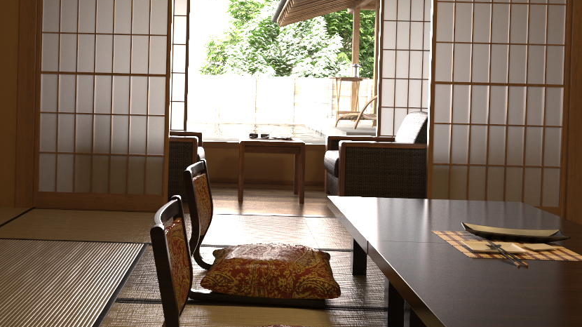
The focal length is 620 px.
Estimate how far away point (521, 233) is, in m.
2.288
